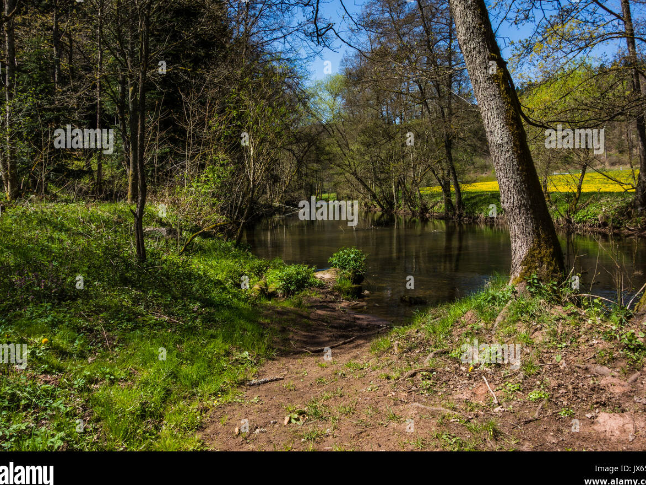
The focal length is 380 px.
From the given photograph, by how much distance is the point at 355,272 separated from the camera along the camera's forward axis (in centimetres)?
1230

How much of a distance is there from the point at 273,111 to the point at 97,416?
10.2 m

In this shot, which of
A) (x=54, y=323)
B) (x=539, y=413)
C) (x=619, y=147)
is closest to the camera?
(x=539, y=413)

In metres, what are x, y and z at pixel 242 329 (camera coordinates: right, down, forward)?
(-1.45, 1.55, 6.80)

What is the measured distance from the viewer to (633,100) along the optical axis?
601 cm

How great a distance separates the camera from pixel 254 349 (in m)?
6.26

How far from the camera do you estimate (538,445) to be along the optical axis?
9.96ft

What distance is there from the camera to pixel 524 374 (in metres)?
3.91

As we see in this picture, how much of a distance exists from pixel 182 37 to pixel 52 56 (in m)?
8.38

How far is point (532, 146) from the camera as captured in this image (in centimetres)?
1892

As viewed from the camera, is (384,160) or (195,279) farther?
(384,160)

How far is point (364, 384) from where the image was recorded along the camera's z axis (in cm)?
463

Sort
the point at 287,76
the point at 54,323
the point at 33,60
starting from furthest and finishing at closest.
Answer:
the point at 33,60 > the point at 287,76 > the point at 54,323

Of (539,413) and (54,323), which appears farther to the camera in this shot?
(54,323)

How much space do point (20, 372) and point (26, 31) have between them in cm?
1901

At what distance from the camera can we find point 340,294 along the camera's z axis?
35.5ft

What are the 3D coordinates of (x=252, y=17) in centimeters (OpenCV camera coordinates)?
(-226, -723, 1204)

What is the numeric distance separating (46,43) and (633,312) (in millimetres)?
22374

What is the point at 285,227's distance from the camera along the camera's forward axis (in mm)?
28326

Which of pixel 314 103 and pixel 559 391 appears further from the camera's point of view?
pixel 314 103

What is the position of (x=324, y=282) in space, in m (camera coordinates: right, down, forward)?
(0.05, 1.21, 11.48)

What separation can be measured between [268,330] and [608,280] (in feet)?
32.3

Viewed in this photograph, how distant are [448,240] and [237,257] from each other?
12.4 m
